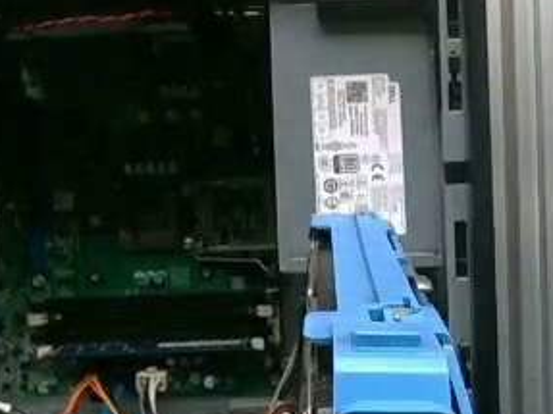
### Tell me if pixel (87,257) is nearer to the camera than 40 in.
yes

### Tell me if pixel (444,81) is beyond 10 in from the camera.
yes

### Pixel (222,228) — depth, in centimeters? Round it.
Around 51 cm.

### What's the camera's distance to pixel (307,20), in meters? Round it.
0.37 m, roughly.

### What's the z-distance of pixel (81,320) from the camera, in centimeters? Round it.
Estimated at 51 cm.

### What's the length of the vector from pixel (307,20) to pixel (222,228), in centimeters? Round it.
Roughly 18 cm in a straight line.

